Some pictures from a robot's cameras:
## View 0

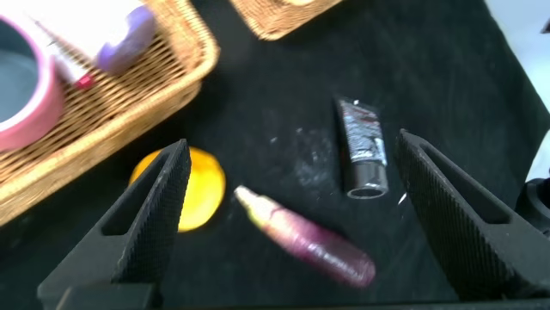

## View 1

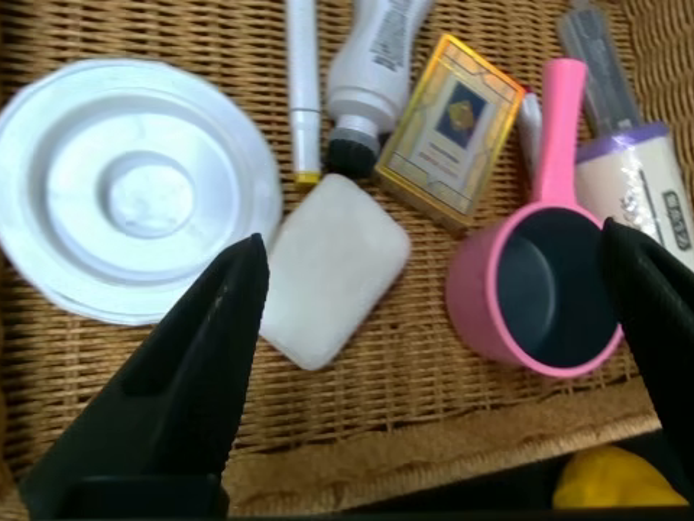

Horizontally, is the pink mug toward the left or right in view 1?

right

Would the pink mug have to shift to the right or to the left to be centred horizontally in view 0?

right

